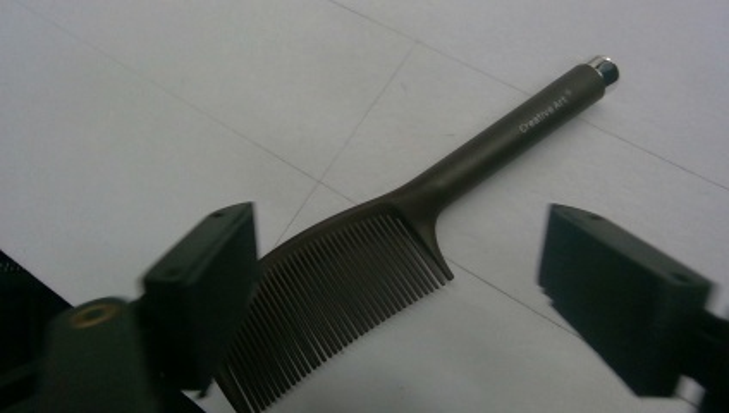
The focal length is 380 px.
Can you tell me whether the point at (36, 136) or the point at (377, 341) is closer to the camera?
the point at (377, 341)

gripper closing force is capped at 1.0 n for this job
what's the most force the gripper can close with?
1.0 n

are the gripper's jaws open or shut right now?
open

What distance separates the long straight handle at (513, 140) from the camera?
16.3 cm

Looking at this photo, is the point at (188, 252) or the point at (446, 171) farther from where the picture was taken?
the point at (446, 171)

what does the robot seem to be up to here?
it looks like it's lining up to pick up the comb.

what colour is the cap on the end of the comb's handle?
it's a shiny silver colour.

